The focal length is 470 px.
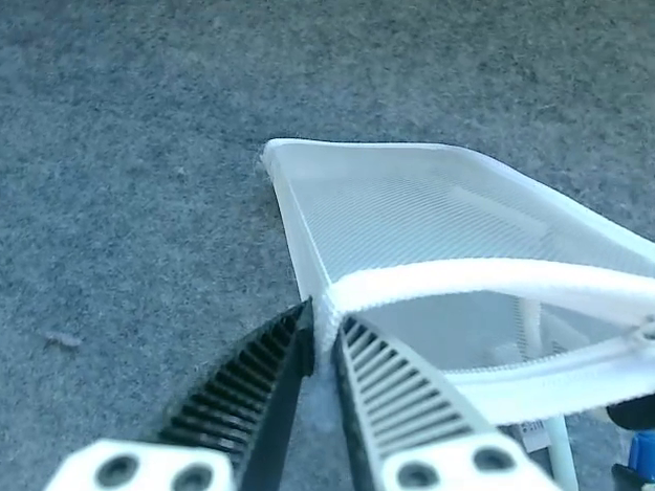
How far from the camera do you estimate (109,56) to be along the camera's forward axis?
34.7cm

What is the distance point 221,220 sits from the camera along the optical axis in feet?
1.048

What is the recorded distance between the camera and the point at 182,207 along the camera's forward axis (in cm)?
32.4

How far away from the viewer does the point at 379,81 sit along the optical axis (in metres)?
0.323

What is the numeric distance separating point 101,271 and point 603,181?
1.090ft

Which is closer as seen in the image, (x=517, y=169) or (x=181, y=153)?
(x=517, y=169)

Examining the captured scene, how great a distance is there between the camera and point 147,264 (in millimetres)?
320

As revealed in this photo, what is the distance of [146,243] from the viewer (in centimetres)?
32.2

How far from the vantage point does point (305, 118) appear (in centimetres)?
32.4

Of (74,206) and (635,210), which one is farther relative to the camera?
(74,206)

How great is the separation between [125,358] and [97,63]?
0.698ft

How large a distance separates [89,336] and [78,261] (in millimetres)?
52

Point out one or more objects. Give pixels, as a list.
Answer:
- pouch (414,214)

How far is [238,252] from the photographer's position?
0.314 meters

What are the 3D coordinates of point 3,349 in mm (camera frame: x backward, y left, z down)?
(-320, 218, 70)

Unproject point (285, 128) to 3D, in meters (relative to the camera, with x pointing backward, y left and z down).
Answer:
(-0.325, 0.029, -0.080)

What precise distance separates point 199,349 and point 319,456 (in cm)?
10.1
